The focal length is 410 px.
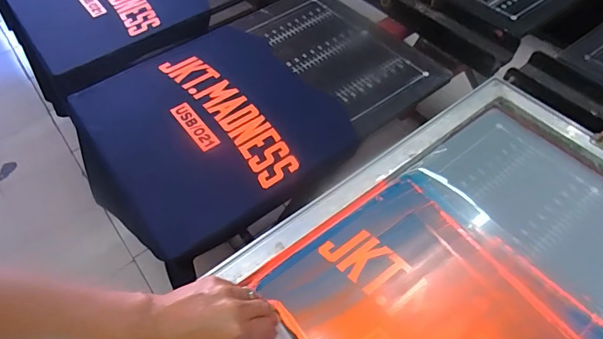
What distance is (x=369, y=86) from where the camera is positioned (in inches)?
29.02

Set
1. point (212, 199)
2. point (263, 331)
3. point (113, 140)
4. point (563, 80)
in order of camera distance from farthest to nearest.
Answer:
point (563, 80) > point (113, 140) > point (212, 199) > point (263, 331)

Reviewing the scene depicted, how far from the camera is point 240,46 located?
2.619 ft

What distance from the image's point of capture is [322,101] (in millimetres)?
717

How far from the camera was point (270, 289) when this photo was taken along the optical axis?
531 mm

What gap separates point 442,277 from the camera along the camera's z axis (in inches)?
21.51

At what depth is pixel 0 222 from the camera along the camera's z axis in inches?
57.25

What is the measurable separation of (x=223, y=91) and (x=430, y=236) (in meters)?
0.420

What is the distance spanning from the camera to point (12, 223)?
145.7 centimetres

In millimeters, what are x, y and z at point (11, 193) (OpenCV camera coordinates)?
(-1142, 94, 1516)

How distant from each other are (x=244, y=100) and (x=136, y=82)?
20.7cm

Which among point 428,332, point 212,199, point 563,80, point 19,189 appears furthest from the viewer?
point 19,189

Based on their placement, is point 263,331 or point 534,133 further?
point 534,133

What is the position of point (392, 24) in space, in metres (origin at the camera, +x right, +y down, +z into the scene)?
(0.192, -0.313, 0.885)

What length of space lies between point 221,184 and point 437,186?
327mm

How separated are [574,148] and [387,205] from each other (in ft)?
1.010

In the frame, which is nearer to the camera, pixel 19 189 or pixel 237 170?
pixel 237 170

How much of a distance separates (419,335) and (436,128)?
0.314 meters

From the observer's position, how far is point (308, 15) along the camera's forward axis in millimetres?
858

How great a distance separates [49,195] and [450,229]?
1.511m

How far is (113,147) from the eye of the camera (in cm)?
67.6

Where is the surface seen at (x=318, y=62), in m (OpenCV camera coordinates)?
(0.032, -0.210, 0.792)

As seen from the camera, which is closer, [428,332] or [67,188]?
[428,332]
